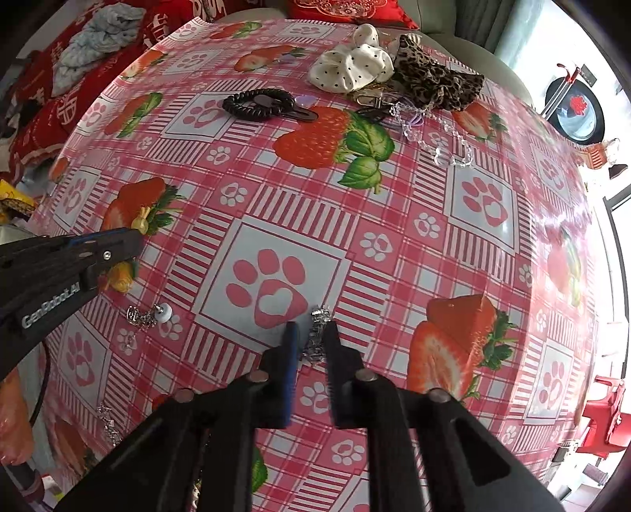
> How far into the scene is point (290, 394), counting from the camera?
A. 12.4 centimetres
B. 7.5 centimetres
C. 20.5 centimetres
B. 7.5 centimetres
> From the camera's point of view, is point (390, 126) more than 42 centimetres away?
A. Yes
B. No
B. No
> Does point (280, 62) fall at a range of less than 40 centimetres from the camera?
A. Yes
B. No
A. Yes
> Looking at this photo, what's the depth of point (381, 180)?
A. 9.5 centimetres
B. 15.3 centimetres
B. 15.3 centimetres
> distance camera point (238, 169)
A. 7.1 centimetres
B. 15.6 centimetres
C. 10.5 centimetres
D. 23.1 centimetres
B. 15.6 centimetres
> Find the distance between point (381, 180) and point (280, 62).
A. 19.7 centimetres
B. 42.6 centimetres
A. 19.7 centimetres
